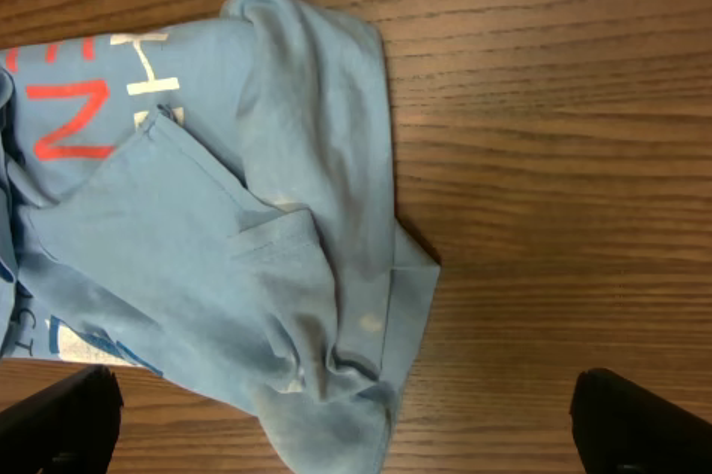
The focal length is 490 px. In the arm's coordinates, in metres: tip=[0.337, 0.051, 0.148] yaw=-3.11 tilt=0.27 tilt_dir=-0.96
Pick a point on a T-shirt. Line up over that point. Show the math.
T-shirt: pixel (132, 181)
Spot straight below the gripper: (390, 228)
Gap right in the picture ≈ -0.128 m
Gap up in the picture ≈ 0.020 m
Picture right, in the arm's axes = (cos(yaw), sin(yaw)) = (cos(-3.11), sin(-3.11)) = (-1.000, -0.032)
Picture up, in the arm's axes = (-sin(yaw), cos(yaw)) = (0.032, -1.000)
Move = gap right × picture right + gap up × picture up = -0.128 × (-1.000, -0.032) + 0.020 × (0.032, -1.000) = (0.129, -0.016) m
Goal = tip + move = (0.337, 0.051) + (0.129, -0.016) = (0.466, 0.035) m
Length of the move = √(0.129² + (-0.016)²) = 0.130 m
Already lined up (within 0.02 m)? 0.130 ≥ 0.02, so no
